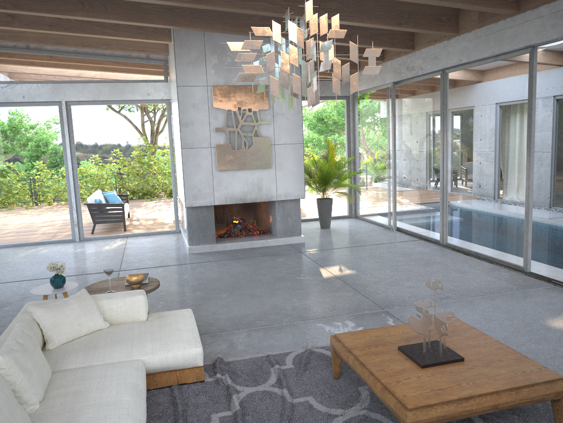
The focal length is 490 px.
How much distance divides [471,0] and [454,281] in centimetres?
325

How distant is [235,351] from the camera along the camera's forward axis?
4.17 meters

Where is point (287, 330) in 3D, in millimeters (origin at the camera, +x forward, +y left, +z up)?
(4572, -54, -1116)

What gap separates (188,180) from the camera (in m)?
7.86

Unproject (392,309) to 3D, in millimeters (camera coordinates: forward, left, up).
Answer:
(5007, -1143, -1008)

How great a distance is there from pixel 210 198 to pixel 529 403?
599 cm

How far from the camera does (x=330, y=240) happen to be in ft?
28.2

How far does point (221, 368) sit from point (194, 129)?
4799mm

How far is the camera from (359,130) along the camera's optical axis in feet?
34.3

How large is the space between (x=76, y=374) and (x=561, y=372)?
3.40m

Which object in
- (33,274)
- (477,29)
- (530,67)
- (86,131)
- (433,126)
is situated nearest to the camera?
(530,67)

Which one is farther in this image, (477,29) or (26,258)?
(26,258)

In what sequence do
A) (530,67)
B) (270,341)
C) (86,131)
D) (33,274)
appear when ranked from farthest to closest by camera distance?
(86,131)
(33,274)
(530,67)
(270,341)

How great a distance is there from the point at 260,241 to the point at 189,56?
10.5 feet

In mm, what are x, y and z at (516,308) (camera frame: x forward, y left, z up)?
(4905, -2365, -971)

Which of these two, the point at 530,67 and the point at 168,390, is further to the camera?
the point at 530,67

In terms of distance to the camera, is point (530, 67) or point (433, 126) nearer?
point (530, 67)

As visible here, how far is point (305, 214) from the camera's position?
1074cm

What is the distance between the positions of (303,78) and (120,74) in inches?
307

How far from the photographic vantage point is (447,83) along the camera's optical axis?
7.42 meters

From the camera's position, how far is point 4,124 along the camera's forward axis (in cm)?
898

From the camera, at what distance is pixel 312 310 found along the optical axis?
16.7ft

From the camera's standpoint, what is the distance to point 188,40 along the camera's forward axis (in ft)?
24.9
